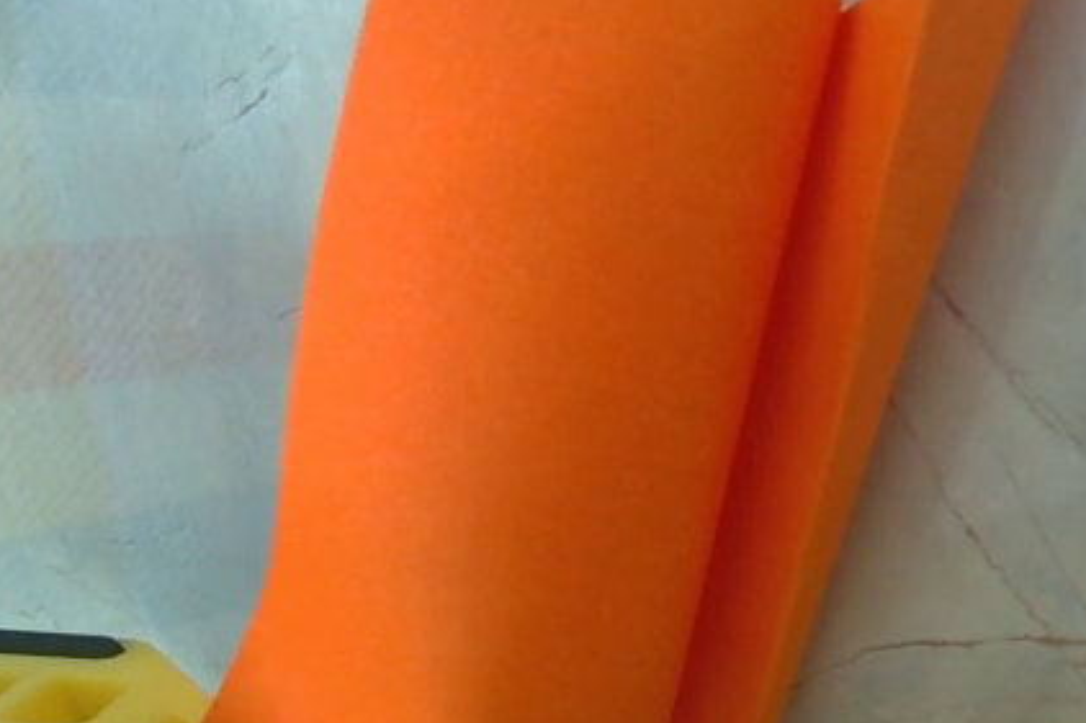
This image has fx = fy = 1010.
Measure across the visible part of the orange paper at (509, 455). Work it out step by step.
Real span ≈ 4.6 cm
Endpoints: (293, 383), (830, 562)
Span in the image = √((830 - 293)² + (562 - 383)²) = 566 px
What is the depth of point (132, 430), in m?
0.187
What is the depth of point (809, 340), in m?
0.074
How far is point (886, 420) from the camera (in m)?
0.079
